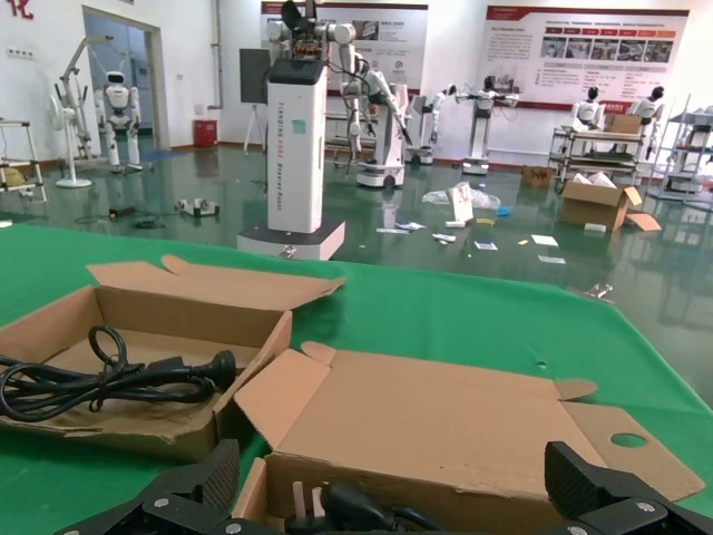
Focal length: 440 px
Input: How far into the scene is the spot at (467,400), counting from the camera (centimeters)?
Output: 39.7 cm
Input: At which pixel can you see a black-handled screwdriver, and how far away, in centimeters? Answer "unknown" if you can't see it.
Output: unknown
